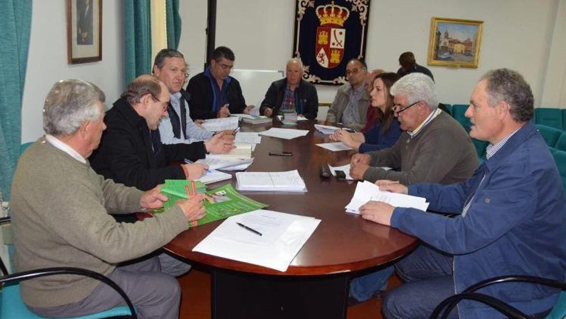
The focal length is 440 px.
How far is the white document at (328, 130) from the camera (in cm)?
372.7
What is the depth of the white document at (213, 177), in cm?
213.5
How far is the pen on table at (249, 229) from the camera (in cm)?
153.6
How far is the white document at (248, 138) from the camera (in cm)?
318.9
